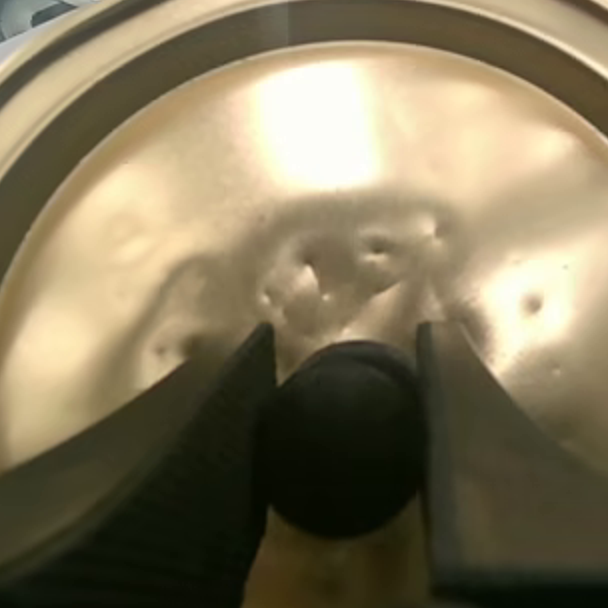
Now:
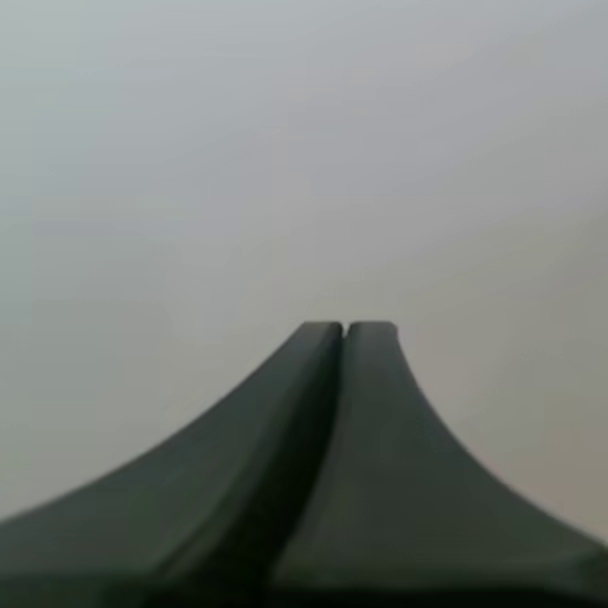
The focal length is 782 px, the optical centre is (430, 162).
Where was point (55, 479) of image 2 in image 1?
out of view
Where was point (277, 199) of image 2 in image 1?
out of view
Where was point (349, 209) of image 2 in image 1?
out of view
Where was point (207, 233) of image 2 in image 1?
out of view
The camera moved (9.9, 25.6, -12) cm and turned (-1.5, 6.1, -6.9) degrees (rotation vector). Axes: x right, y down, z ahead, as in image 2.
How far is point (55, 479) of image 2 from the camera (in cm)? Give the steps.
Match in image 1: out of view, so can't triangulate
Depth by eye ~ 53.1 cm
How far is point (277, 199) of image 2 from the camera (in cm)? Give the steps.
Match in image 1: out of view, so can't triangulate
Depth by eye ~ 53.8 cm
